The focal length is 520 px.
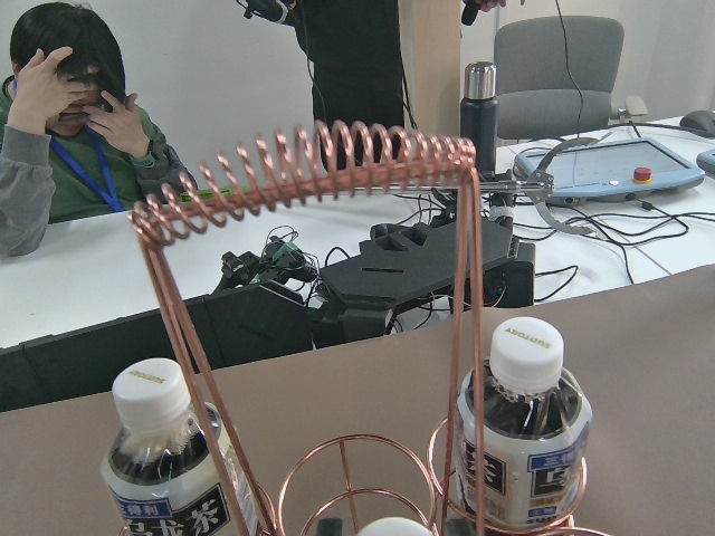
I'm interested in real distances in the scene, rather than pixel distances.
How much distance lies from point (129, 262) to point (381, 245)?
52.4 cm

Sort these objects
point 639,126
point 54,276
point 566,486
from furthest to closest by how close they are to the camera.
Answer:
point 639,126 → point 54,276 → point 566,486

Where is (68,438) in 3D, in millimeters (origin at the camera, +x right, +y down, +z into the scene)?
(-272, 157, 487)

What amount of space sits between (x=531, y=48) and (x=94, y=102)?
1.56 meters

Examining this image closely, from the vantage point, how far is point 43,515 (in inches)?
16.57

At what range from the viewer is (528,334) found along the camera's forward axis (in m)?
0.22

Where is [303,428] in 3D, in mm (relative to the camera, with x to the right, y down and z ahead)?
(-50, 142, 469)

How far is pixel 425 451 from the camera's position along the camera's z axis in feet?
1.43

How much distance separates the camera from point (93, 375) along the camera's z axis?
22.39 inches

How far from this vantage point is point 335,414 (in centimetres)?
47.7

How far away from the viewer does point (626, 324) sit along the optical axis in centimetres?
54.0

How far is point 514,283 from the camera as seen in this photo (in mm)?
656

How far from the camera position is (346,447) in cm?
44.7

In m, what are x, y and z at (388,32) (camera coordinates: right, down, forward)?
(0.071, -0.560, 1.221)

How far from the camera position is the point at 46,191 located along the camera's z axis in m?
1.00

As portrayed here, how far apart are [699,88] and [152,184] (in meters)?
2.43

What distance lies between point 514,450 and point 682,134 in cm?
125.4

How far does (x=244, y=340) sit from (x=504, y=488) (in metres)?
0.42

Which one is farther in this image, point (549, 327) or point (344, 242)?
point (344, 242)

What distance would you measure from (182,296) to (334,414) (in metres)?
0.47

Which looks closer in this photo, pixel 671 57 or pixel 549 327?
pixel 549 327

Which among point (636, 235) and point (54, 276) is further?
point (54, 276)

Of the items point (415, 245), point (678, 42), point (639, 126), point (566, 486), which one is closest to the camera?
point (566, 486)
